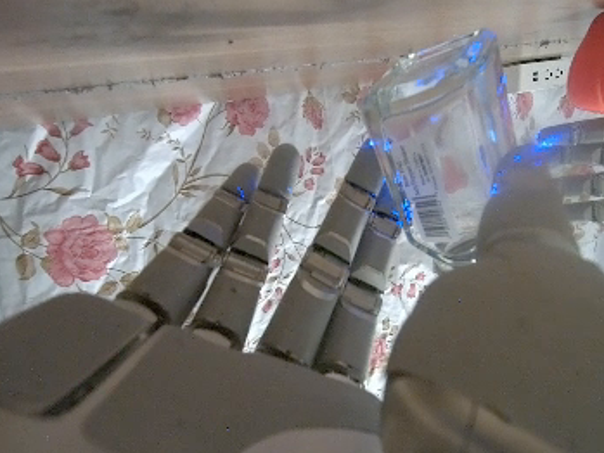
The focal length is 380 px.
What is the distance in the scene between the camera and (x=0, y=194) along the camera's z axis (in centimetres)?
46.0

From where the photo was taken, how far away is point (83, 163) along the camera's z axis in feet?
1.583

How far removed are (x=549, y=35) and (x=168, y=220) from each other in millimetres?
466

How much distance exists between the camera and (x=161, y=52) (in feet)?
0.592

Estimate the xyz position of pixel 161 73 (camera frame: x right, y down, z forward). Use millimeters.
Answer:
(-79, -79, 231)

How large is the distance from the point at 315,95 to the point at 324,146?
0.220 ft

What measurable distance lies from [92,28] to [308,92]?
473 mm

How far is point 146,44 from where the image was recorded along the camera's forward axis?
6.34 inches

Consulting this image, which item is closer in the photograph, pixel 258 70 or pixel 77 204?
pixel 258 70

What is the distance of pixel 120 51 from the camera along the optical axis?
0.167 m

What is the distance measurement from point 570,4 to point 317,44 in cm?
13.5

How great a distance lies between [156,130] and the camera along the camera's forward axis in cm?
50.8

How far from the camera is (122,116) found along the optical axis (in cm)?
49.3

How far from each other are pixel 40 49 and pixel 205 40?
5.8cm

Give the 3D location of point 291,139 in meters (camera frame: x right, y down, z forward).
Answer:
(-0.013, -0.115, 0.574)

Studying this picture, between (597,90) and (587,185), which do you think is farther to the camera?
(587,185)

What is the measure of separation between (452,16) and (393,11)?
1.93 inches

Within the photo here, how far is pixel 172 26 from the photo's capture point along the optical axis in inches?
5.57

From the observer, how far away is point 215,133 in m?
0.541

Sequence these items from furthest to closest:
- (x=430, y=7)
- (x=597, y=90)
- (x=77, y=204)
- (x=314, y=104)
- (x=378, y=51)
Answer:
(x=314, y=104), (x=77, y=204), (x=378, y=51), (x=597, y=90), (x=430, y=7)

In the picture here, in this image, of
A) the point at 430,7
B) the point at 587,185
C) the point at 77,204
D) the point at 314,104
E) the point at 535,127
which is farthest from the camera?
the point at 535,127

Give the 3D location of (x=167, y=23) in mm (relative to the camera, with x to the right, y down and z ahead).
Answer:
(-44, -62, 137)

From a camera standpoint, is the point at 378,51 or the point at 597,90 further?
the point at 378,51
